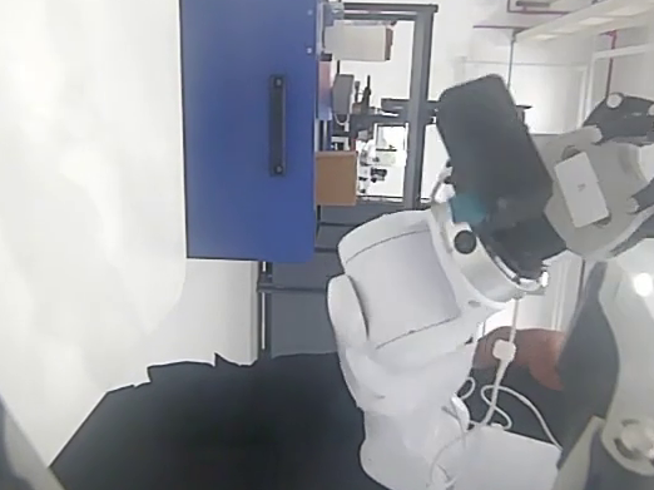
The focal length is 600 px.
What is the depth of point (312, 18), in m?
0.798
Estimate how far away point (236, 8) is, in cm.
79.0
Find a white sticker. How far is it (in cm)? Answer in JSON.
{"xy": [579, 184], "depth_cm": 33.5}
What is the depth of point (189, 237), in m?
0.859
